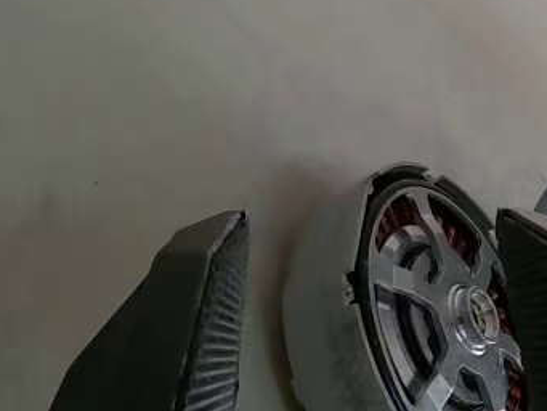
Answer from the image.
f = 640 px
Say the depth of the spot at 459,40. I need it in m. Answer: 0.341 m.
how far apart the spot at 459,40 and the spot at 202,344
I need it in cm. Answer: 31.1 cm.
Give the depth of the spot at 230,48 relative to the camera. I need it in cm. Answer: 20.1 cm.
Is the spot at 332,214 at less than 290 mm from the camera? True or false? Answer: True.
